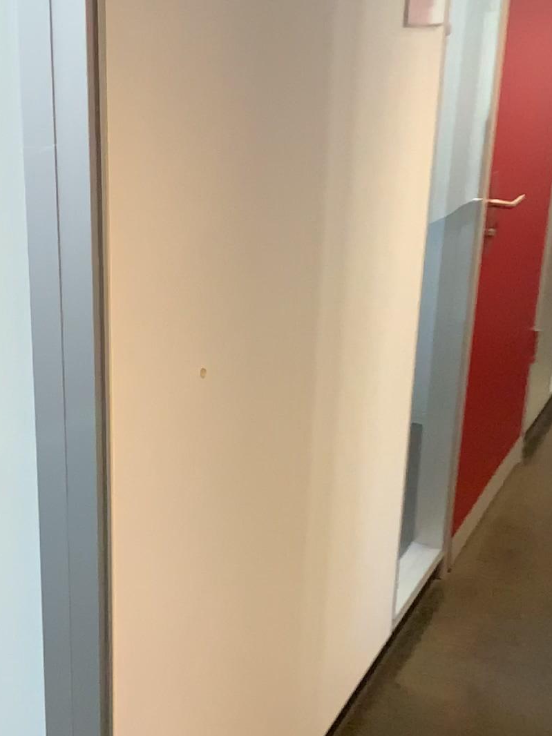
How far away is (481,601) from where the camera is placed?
300 centimetres

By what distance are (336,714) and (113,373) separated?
56.4 inches

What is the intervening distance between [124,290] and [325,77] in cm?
59

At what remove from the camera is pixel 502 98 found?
3.42 meters

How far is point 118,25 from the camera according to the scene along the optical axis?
3.82 feet

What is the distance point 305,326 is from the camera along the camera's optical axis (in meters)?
1.80

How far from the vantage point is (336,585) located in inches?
83.2

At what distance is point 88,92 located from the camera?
1.12 meters

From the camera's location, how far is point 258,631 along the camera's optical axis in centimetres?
185

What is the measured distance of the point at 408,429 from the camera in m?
2.63

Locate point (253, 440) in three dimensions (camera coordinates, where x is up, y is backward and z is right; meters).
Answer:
(-0.11, -1.69, -0.03)

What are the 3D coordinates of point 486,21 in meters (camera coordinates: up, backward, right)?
(0.83, -2.63, 0.50)

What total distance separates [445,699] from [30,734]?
128 cm

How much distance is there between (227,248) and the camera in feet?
4.94

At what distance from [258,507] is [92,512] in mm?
509

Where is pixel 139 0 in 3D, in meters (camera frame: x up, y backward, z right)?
(0.40, -1.20, -0.15)

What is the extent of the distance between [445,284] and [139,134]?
1653 millimetres
